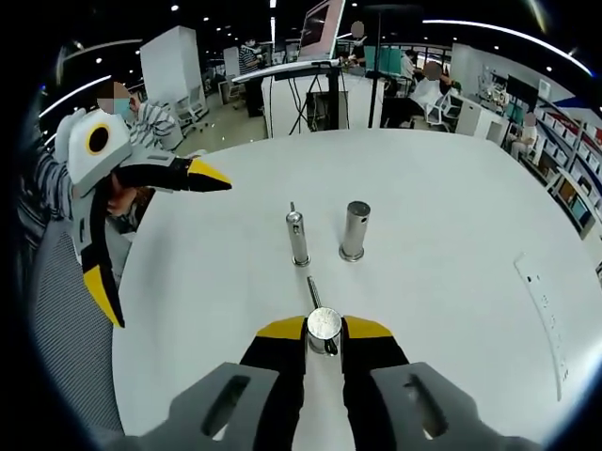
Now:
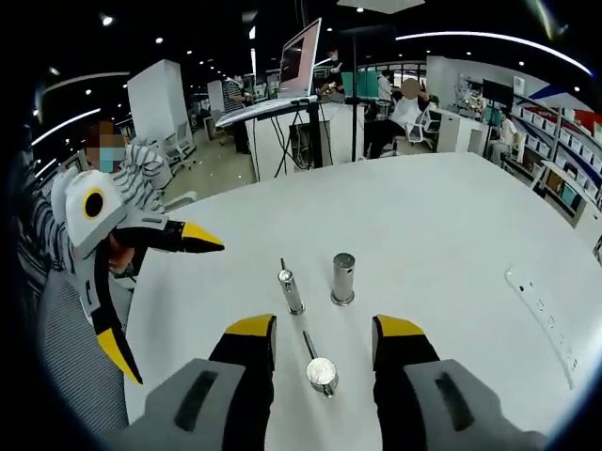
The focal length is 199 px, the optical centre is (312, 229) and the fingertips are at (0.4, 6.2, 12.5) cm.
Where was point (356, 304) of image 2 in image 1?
[365, 263]
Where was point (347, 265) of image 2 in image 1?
[362, 213]
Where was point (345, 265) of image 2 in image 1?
[359, 213]
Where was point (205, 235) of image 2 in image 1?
[212, 172]
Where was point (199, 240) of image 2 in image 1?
[206, 176]
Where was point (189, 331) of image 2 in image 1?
[187, 279]
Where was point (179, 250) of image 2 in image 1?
[183, 189]
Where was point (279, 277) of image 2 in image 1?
[288, 218]
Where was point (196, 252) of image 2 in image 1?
[201, 191]
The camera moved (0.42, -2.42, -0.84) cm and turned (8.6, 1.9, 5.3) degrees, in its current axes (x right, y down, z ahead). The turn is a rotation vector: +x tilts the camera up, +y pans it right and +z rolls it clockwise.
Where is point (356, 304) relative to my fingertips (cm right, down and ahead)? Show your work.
Same point in image 1: (365, 263)
Lens distortion: too large to triangulate
Depth ≈ 20.6 cm
Right of the camera ≈ 4.9 cm
Down from the camera ≈ 8.4 cm
Offset = (right, down, depth) − fingertips = (4.9, 8.4, 20.6) − (0.4, 6.2, 12.5) = (4.5, 2.2, 8.1) cm
Between the fingers? no
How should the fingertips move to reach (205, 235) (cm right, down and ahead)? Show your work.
Same point in image 1: (212, 172)
Lens distortion: too large to triangulate
Depth ≈ 18.1 cm
Right of the camera ≈ -10.9 cm
Down from the camera ≈ 0.6 cm
Offset = (right, down, depth) − fingertips = (-10.9, 0.6, 18.1) − (0.4, 6.2, 12.5) = (-11.3, -5.6, 5.6) cm
Between the fingers? no
